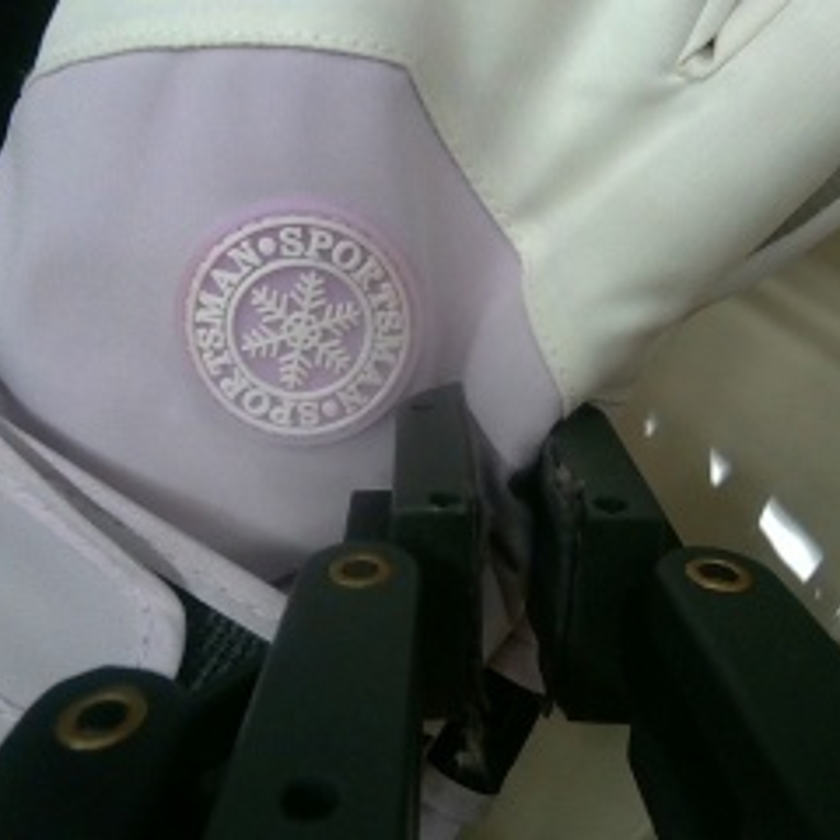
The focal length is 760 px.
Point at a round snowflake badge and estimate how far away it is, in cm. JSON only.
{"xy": [302, 327], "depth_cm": 9.3}
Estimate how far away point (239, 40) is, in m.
0.089
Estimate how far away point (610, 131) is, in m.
0.089
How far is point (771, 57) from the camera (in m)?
0.085
